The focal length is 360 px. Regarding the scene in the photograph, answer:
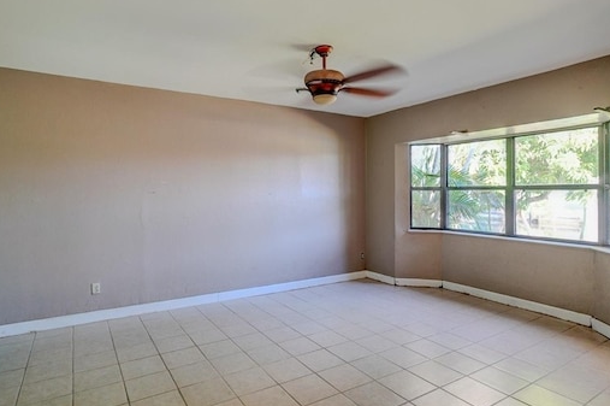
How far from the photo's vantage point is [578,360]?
3109 mm

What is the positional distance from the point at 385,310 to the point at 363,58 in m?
2.87

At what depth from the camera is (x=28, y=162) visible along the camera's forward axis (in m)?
3.57

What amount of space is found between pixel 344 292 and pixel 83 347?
3177mm

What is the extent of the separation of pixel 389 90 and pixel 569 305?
9.87ft

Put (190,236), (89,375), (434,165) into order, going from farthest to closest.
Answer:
(434,165)
(190,236)
(89,375)

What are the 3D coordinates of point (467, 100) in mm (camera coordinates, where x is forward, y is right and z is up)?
(4527, 2059, 1308)

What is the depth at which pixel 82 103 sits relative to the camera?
149 inches

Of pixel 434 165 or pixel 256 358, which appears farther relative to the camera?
pixel 434 165

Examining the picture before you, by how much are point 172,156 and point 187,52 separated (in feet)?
5.11

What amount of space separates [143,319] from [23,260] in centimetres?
134

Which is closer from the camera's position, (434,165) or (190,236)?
(190,236)

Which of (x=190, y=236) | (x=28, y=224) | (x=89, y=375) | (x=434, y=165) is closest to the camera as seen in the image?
(x=89, y=375)

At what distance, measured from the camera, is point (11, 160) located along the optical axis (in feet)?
11.5

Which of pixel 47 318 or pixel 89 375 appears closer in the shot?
pixel 89 375

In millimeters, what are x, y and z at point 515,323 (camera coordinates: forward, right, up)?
(3924, 2226, -1263)

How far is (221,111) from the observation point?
4633 millimetres

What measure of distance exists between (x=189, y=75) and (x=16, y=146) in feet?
6.10

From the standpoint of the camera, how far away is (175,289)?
4.40m

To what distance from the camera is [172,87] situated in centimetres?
417

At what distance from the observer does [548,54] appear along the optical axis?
3268mm

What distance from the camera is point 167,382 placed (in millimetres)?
2748

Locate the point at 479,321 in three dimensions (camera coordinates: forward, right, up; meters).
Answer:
(4.01, 1.89, -1.27)
